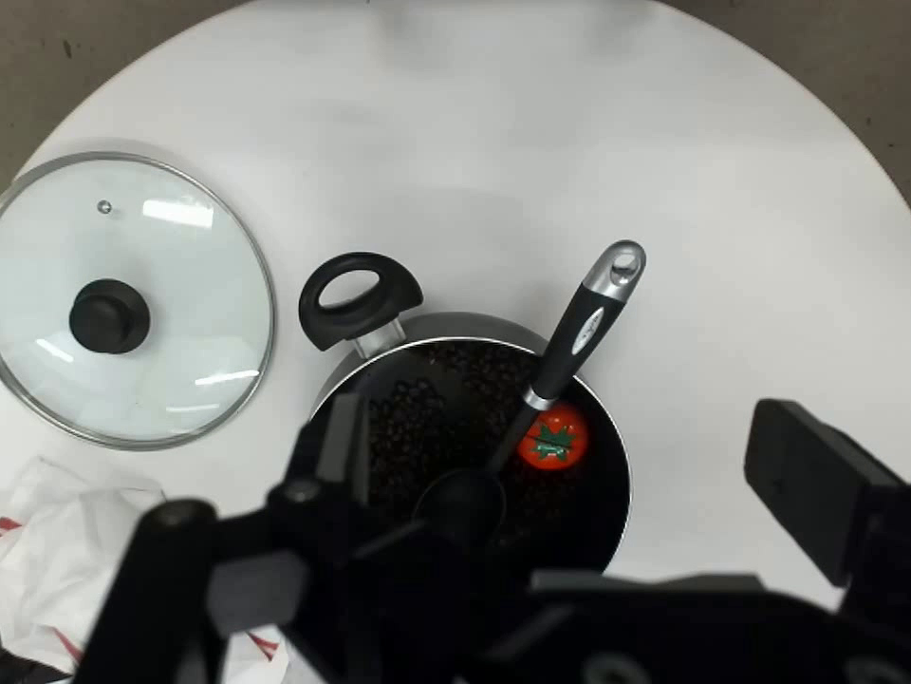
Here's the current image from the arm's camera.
For the handle located at (342,321), is its width over 4 cm?
A) Yes
B) No

A

How long is the handle located at (342,321) at its longest point?
A) 8.0 cm
B) 4.0 cm

A

